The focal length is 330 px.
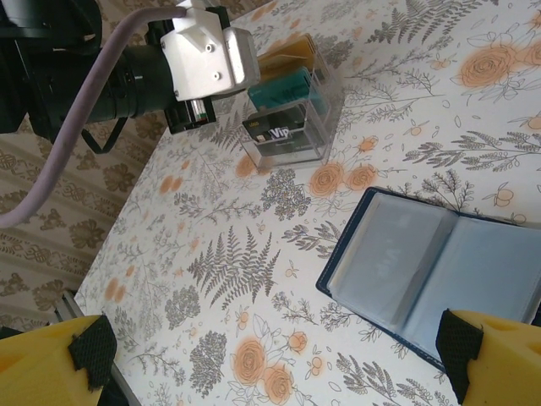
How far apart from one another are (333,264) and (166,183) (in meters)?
0.414

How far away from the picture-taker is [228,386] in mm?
310

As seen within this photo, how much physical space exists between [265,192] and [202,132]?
25.9cm

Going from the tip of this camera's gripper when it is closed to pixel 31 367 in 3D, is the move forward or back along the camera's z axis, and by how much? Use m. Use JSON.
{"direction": "back", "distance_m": 0.030}

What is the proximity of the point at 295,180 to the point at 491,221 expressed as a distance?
0.665 feet

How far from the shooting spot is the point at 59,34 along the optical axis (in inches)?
8.72

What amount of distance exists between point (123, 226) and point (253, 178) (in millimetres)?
351

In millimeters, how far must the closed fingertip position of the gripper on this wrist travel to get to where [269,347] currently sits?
228

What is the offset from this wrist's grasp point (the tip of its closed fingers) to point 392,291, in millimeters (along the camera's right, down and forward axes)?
(85, 28, 143)

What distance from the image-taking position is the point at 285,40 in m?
0.553

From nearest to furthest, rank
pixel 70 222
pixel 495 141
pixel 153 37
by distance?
pixel 495 141 < pixel 153 37 < pixel 70 222

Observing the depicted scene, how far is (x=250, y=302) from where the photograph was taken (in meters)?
0.340

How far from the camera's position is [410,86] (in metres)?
0.329

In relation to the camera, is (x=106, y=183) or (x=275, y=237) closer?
(x=275, y=237)

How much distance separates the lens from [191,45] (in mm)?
249

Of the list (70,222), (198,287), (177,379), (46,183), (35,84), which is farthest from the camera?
(70,222)

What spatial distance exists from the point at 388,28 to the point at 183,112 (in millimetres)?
270

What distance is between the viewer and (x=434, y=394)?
0.670ft

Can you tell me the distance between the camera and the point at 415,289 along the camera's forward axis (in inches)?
9.05

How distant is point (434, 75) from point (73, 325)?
0.347m

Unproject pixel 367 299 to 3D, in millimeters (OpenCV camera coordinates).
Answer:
(71, 72, 247)

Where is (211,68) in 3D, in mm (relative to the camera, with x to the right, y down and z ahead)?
(-46, -100, 247)

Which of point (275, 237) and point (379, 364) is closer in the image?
point (379, 364)

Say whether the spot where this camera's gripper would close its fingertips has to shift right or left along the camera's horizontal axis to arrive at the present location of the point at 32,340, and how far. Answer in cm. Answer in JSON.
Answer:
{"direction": "left", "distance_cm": 5.5}

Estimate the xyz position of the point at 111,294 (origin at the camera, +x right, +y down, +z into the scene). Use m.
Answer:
(-0.274, 0.155, 0.554)

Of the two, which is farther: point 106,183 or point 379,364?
point 106,183

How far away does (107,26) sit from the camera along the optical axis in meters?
0.695
